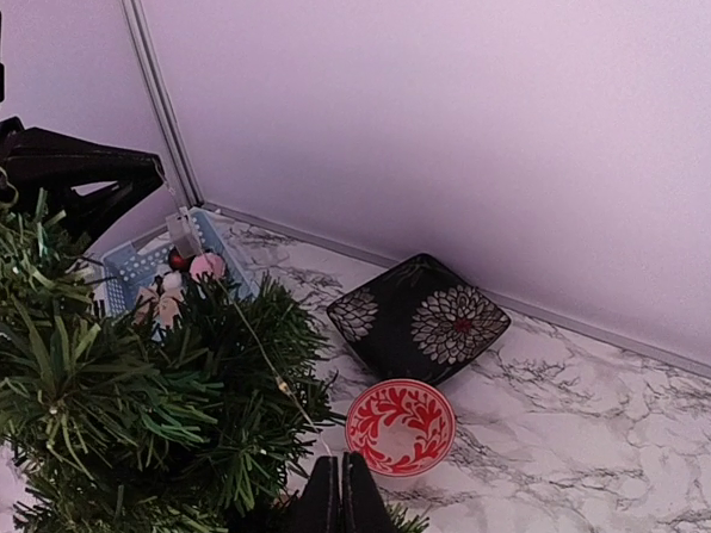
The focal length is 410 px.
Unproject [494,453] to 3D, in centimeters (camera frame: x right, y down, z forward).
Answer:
(16.0, 21.3, 41.9)

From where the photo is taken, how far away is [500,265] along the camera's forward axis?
0.58 meters

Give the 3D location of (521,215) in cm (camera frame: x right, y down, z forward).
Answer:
(21.8, -6.6, 50.6)

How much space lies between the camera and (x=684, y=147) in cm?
33.1

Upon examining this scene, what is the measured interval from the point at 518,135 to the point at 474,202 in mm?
120

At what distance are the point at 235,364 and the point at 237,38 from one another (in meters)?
0.58

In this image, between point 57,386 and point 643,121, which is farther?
point 643,121

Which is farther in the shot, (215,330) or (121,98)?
(121,98)

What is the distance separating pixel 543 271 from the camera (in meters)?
0.54

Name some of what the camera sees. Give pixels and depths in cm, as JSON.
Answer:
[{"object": "dark flowered plate", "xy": [418, 317], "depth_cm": 56.9}, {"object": "red-patterned bowl", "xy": [401, 425], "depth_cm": 44.6}]

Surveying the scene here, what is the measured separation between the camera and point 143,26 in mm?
628

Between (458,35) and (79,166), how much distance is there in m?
0.41

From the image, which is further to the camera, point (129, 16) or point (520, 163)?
point (129, 16)

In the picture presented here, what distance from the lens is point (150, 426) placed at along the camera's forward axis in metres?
0.11

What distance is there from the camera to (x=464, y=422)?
45.4cm

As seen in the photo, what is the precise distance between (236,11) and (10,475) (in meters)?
0.79

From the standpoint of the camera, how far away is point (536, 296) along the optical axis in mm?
575

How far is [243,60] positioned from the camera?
57.9cm
